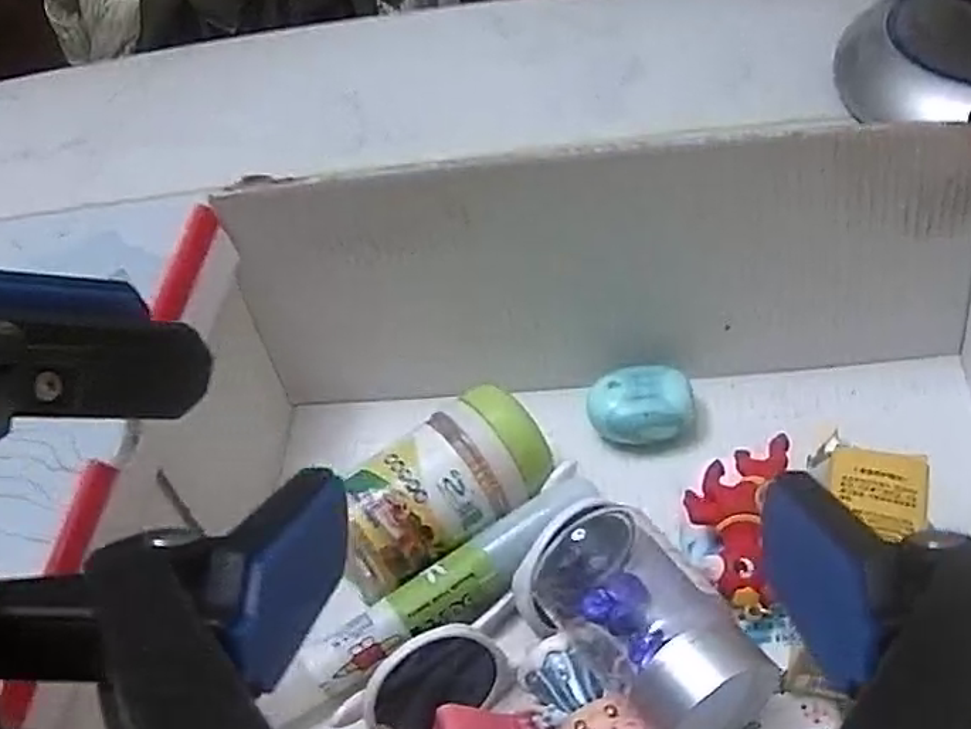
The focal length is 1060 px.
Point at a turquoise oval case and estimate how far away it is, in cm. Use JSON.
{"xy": [642, 406], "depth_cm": 37.6}
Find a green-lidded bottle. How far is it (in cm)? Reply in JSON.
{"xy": [448, 477], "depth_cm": 33.5}
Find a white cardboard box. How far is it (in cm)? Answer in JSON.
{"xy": [583, 257], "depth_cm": 37.6}
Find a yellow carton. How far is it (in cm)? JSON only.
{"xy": [883, 487], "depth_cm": 29.8}
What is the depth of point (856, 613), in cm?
9.2
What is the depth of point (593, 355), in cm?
40.3
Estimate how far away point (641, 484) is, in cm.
37.3
